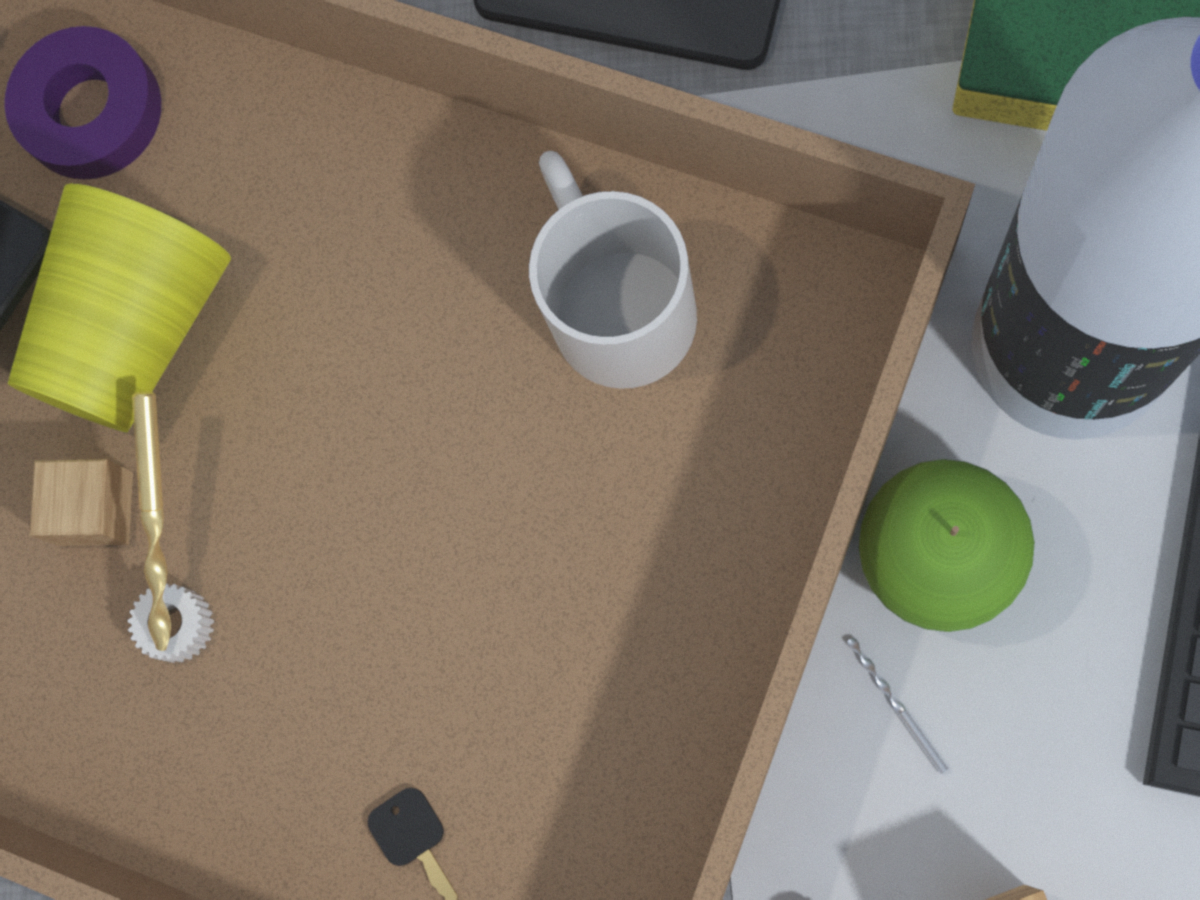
Question: the depth at the gear at (188, 631)?
Answer: Approximately 76.1 cm

Question: Range to the spot at (626, 767)?
Answer: Approximately 74.7 cm

Question: How far away does the cup at (111, 304) sit from the point where this was shot?
Answer: Approximately 74.0 cm

Question: The block at (81, 502) — depth?
Answer: Approximately 76.1 cm

Question: How far does the camera sit from the spot at (640, 222)?
Answer: Approximately 74.1 cm

Question: Measure the block at (81, 502) to the gear at (188, 631), straight line.
Answer: Approximately 7.4 cm

Question: Guess how far the spot at (111, 453) is from the lens.
Answer: Approximately 80.0 cm

Question: Where along the depth axis is the spot at (352, 217), counting from the camera?
Answer: Approximately 81.1 cm

